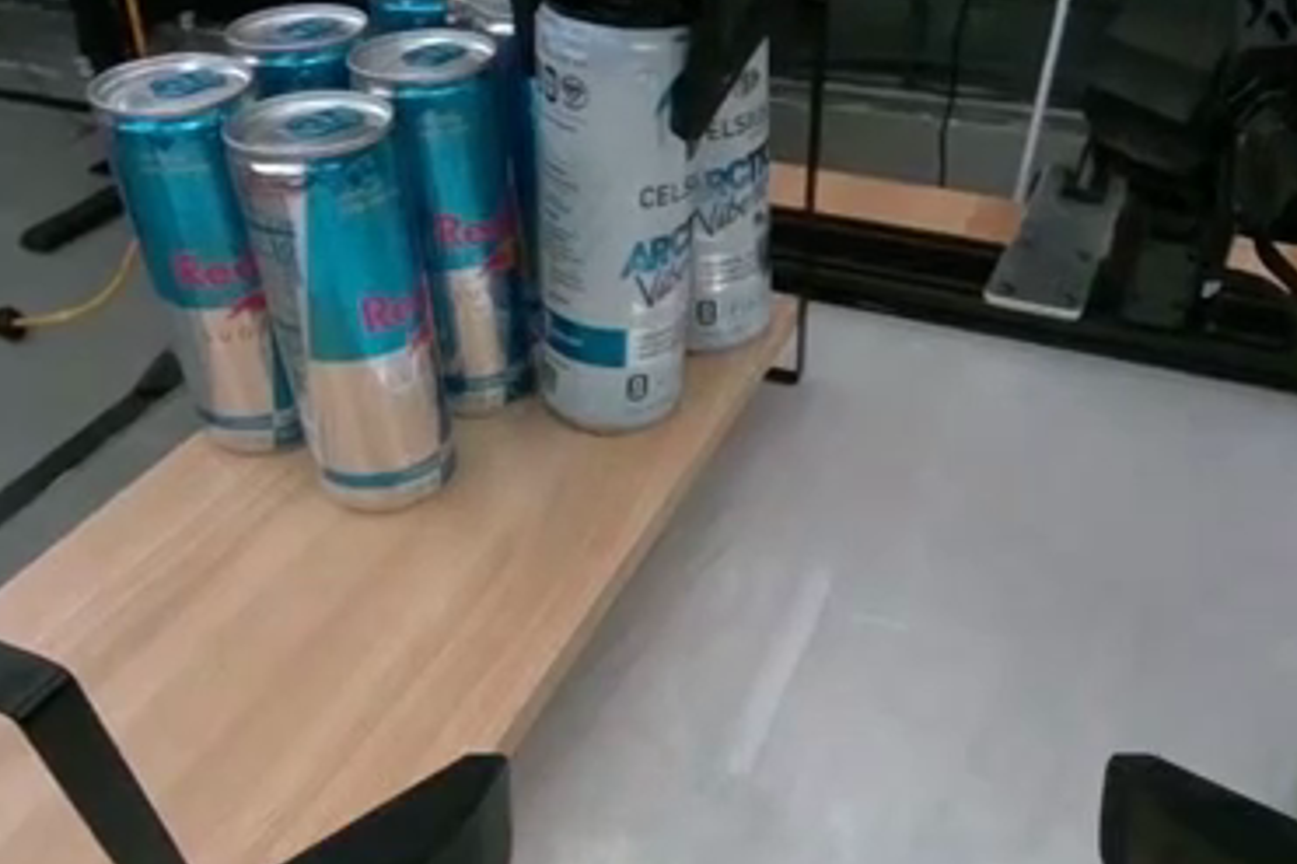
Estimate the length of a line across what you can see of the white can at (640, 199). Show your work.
Physical span ≈ 5.3 cm
Opposite edges: (540, 198), (694, 200)
Apparent span = √((694 − 540)² + (200 − 198)²) = 154 px
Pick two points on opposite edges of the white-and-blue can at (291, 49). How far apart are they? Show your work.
Physical span ≈ 4.0 cm
Opposite edges: (237, 55), (352, 43)
Apparent span = √((352 − 237)² + (55 − 43)²) = 116 px
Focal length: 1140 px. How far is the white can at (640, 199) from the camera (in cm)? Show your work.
Depth = focal length × physical span ÷ apparent span = 1140 × 5.3 ÷ 154 = 39.2 cm
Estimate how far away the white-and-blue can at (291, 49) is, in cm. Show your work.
Depth = focal length × physical span ÷ apparent span = 1140 × 4.0 ÷ 116 = 39.3 cm
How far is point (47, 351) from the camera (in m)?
2.26
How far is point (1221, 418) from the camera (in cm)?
53.6
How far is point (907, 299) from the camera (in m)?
0.60
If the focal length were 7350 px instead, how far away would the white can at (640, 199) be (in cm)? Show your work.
Depth = focal length × physical span ÷ apparent span = 7350 × 5.3 ÷ 154 = 253.0 cm
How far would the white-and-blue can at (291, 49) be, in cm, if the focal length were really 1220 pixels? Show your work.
Depth = focal length × physical span ÷ apparent span = 1220 × 4.0 ÷ 116 = 42.1 cm
